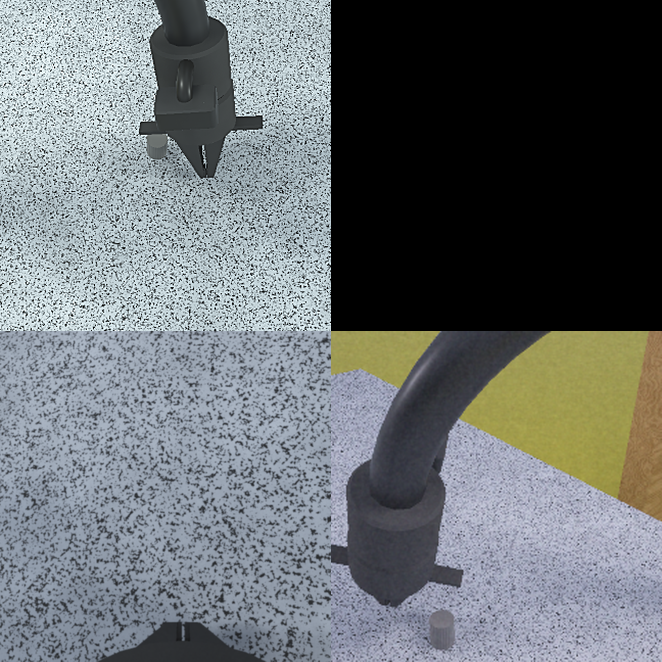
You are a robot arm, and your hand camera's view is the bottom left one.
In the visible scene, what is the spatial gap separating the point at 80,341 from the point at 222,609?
21.0 centimetres

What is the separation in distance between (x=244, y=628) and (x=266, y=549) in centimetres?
4.1

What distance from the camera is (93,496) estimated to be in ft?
0.646

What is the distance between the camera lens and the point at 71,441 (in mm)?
212

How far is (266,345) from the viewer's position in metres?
0.196

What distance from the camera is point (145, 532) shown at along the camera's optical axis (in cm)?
18.2

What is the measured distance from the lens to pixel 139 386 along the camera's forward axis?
211 mm

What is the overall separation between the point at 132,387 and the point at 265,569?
14.4cm

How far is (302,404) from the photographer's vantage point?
180 mm

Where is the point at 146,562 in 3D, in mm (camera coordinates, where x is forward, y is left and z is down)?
(177, 11, 38)

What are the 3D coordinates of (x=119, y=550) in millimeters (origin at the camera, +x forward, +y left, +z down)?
(183, 27, 32)

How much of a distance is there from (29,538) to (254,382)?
0.171m

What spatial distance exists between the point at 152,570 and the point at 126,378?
130 millimetres

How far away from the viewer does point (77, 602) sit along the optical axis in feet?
0.594

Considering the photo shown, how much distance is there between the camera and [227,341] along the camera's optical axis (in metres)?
0.204

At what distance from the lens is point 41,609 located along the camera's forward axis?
7.29 inches

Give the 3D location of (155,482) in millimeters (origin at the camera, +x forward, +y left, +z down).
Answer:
(189, 6, -9)
